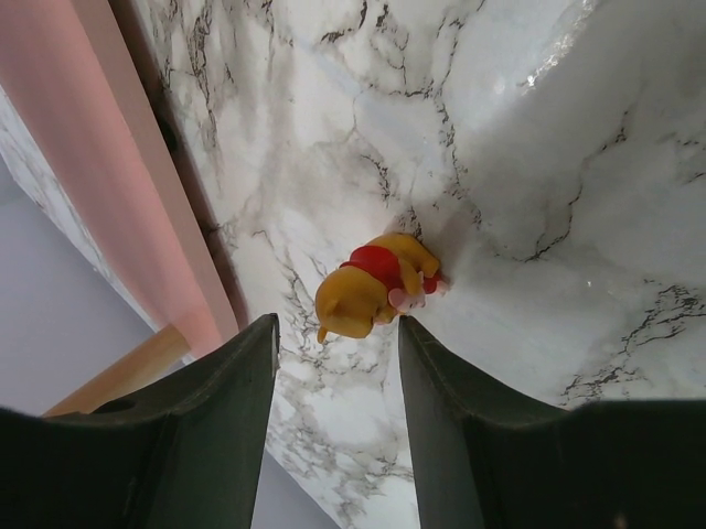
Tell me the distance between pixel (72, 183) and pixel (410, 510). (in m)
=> 0.366 m
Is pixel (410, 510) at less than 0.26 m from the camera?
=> no
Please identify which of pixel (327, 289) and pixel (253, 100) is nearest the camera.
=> pixel (327, 289)
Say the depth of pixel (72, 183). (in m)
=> 0.326 m
